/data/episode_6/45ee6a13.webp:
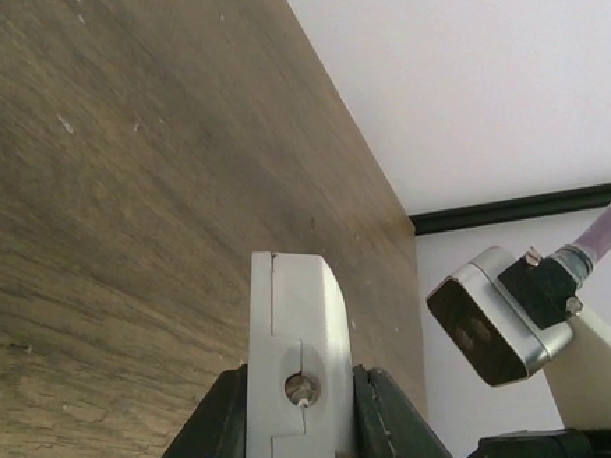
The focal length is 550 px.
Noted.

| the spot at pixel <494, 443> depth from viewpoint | 18.6 cm |
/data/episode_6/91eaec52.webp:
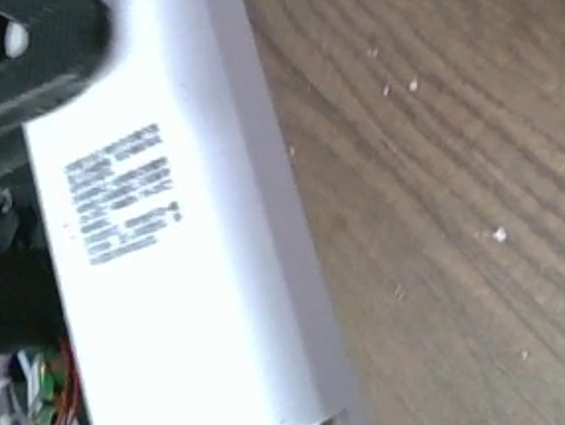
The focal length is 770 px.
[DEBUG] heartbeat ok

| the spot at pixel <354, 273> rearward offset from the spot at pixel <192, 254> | 19.9 cm |
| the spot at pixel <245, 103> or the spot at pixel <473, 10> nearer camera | the spot at pixel <245, 103> |
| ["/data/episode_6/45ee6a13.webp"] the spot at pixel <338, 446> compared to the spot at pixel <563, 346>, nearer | the spot at pixel <338, 446> |
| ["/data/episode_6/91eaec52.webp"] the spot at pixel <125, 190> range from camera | 14.2 cm |
